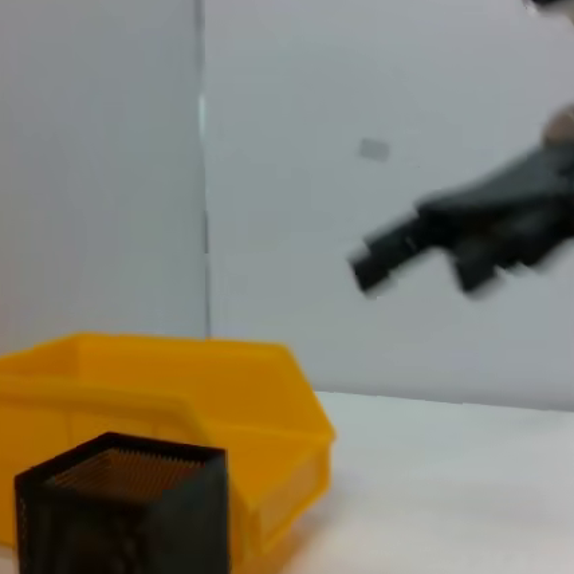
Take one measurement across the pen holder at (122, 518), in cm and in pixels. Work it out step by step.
Real size ≈ 9.7 cm
Edges: (15, 514), (227, 514)
Apparent size = 227 - 15 = 212 px
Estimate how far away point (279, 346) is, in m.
0.567
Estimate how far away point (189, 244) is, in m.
0.937
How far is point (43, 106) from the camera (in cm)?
71.0
